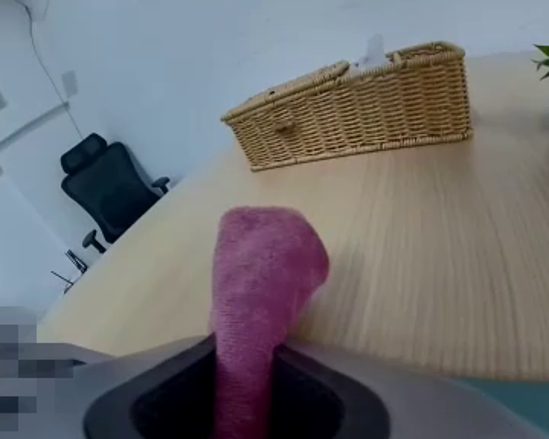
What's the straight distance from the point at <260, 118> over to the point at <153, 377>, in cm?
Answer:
31.0cm
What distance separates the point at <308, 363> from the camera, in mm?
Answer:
74mm
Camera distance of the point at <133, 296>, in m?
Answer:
0.225m
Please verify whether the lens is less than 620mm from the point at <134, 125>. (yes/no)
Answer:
no
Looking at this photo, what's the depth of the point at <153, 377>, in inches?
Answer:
2.3in
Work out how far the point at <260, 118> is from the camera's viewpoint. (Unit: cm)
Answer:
30.2cm
